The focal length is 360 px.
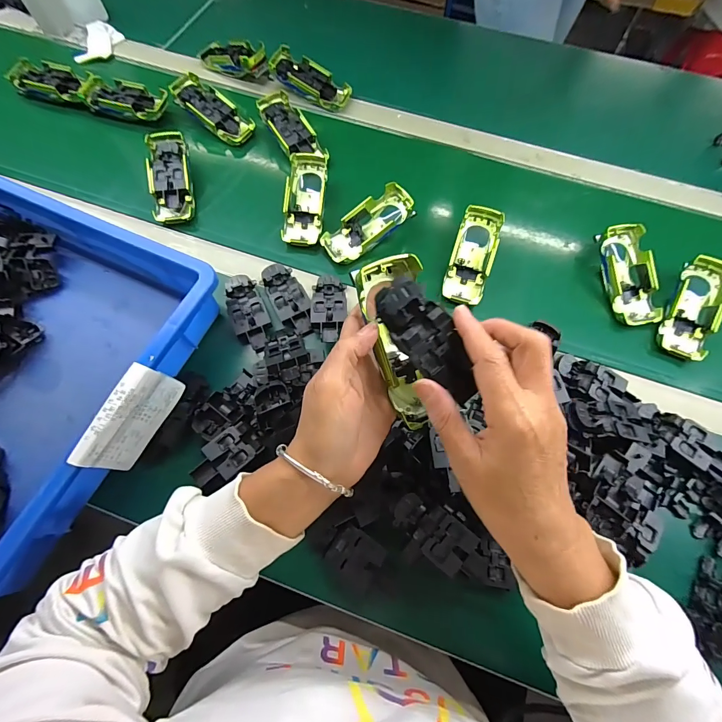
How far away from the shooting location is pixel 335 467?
0.808 ft

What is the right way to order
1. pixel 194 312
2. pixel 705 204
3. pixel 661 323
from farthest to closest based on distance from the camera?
pixel 705 204
pixel 661 323
pixel 194 312

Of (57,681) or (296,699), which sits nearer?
(57,681)

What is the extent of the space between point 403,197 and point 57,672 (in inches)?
21.34

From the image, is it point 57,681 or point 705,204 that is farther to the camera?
point 705,204

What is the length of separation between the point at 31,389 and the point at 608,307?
2.327ft

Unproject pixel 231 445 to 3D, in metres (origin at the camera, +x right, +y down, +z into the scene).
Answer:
(-0.133, 0.087, 0.377)

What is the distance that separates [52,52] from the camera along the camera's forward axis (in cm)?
79.0

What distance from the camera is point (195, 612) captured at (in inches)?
10.30

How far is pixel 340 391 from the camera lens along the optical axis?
9.53 inches

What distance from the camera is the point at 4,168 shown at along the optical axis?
56.6cm

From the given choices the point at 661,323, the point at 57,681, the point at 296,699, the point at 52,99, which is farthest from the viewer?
the point at 52,99

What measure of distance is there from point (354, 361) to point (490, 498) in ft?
0.40

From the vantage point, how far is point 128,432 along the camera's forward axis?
0.36 meters

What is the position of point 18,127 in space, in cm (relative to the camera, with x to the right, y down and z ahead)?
(-55.5, -38.1, 60.2)

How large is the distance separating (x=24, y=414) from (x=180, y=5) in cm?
95.5

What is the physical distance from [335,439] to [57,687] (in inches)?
7.76

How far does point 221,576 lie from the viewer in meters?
0.25

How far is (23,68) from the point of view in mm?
600

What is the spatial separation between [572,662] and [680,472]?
271 mm

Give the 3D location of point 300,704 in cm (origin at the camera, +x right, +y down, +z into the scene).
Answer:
(-3.8, 21.7, 23.1)

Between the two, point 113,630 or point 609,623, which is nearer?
point 609,623

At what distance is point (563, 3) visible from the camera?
0.85m
